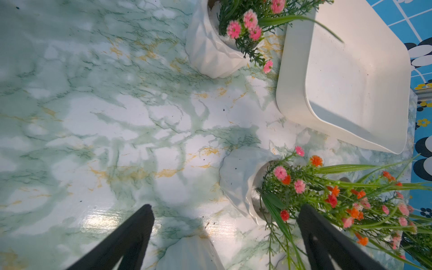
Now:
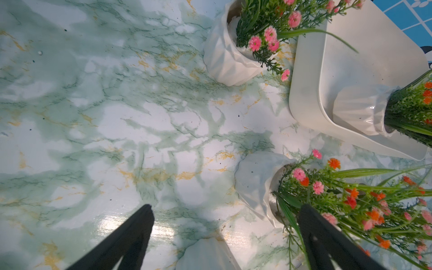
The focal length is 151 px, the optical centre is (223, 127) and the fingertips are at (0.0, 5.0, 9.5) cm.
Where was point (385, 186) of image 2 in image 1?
[366, 182]
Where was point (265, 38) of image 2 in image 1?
[245, 24]
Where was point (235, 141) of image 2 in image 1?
[220, 136]
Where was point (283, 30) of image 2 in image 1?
[267, 17]
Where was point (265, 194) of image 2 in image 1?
[248, 191]
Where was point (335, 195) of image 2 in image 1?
[317, 192]
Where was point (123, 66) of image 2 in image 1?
[92, 53]
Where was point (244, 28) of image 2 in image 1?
[226, 14]
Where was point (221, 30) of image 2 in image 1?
[201, 16]
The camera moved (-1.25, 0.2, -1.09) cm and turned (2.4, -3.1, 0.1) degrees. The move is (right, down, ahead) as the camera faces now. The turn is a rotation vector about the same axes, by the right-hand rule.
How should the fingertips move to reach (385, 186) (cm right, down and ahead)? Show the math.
In image 1: (366, 182)
Lens distortion: small
With the camera's turn undone = (366, 182) rotated by (-2.4, 3.1, -0.1) degrees = (385, 192)
Parallax in y = 192 - 186 = 6 px, too small to triangulate
Depth ≈ 14.5 cm
Right of the camera ≈ 15.6 cm
Down from the camera ≈ 5.4 cm
Offset = (right, down, depth) - fingertips = (15.6, 5.4, 14.5) - (0.0, 5.0, 9.5) = (15.6, 0.4, 5.0) cm
If I closed now, would that point be between the fingertips? no
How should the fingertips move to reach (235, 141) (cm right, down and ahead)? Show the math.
In image 1: (220, 136)
Lens distortion: small
With the camera's turn undone = (220, 136) rotated by (-2.4, 3.1, -0.1) degrees = (228, 142)
Parallax in x = 228 - 235 = -7 px, too small to triangulate
Depth ≈ 25.8 cm
Right of the camera ≈ 2.2 cm
Down from the camera ≈ 2.3 cm
Offset = (right, down, depth) - fingertips = (2.2, 2.3, 25.8) - (0.0, 5.0, 9.5) = (2.2, -2.7, 16.3) cm
If I closed now, would that point be between the fingertips? no
